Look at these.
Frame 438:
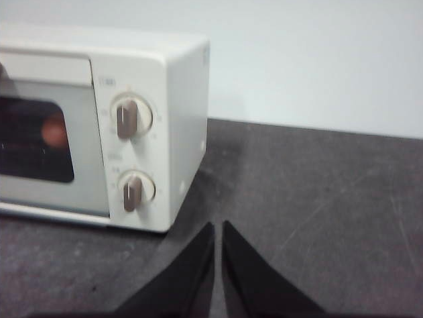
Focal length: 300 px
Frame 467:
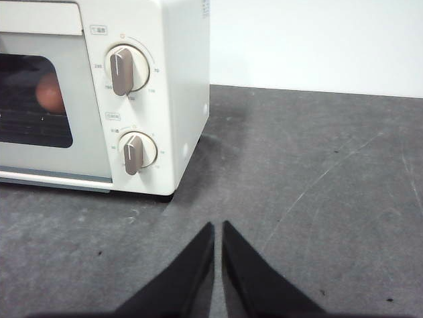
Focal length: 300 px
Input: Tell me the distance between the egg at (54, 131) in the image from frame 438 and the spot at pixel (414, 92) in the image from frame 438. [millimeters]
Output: around 690 millimetres
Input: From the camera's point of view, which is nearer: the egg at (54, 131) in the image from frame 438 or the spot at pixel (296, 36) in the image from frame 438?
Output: the egg at (54, 131) in the image from frame 438
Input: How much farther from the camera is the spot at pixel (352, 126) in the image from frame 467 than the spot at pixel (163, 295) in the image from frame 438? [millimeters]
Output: 452 millimetres
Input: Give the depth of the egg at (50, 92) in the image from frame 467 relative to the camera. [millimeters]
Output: around 272 millimetres
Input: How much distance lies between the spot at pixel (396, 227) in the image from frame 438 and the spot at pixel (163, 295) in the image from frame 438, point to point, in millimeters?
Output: around 408 millimetres
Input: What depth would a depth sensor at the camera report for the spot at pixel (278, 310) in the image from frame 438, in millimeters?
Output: around 66 millimetres
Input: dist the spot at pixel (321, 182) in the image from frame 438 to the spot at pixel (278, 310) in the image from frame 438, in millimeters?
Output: around 449 millimetres
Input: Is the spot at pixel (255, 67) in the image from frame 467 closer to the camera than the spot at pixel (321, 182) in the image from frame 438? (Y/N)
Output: N
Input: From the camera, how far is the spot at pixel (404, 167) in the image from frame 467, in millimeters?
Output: around 413 millimetres
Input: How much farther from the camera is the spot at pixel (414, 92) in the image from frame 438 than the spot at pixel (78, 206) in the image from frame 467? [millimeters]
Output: 314 millimetres
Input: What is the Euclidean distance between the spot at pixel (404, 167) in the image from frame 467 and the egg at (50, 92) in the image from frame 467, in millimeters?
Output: around 438 millimetres
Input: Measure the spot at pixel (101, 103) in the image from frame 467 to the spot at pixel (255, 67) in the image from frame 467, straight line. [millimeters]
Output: around 482 millimetres
